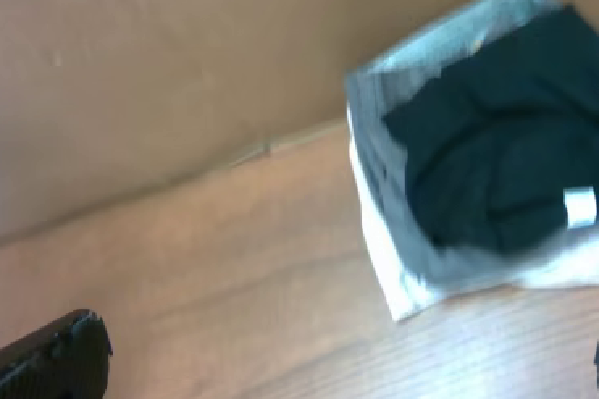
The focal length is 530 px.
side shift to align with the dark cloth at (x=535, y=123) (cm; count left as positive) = -17.0
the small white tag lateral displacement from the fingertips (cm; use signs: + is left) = -19.9
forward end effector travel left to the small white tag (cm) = 33.0
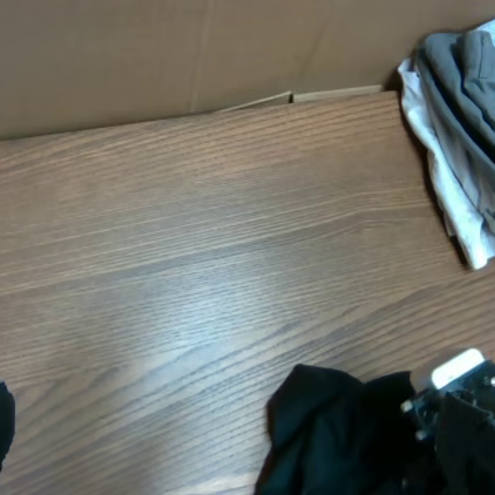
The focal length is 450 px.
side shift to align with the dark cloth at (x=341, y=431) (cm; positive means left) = -10.4
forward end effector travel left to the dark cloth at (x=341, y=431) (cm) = 22.5
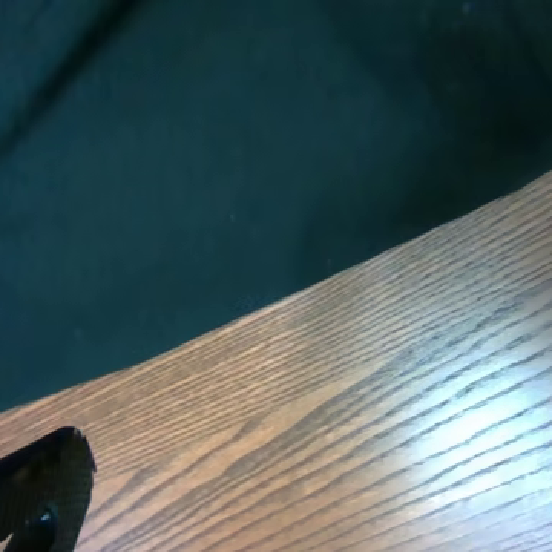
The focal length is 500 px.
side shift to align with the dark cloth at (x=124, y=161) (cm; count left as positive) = 8.4
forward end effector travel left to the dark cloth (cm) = 13.6
